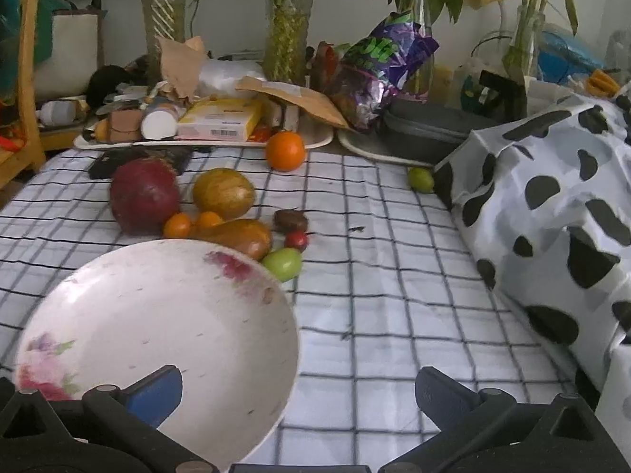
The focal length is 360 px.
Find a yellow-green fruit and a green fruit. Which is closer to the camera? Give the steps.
Yellow-green fruit: at (222, 192), depth: about 32.4 cm
Green fruit: at (282, 263), depth: about 28.7 cm
Compare the depths: 28.7 < 32.4
Closer to the camera: green fruit
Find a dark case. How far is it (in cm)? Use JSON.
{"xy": [429, 124], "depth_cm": 41.7}
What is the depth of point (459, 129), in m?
0.409
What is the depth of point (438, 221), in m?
0.380
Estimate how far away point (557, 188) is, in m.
0.312
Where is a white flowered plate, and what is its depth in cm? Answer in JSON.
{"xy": [162, 327], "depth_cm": 25.0}
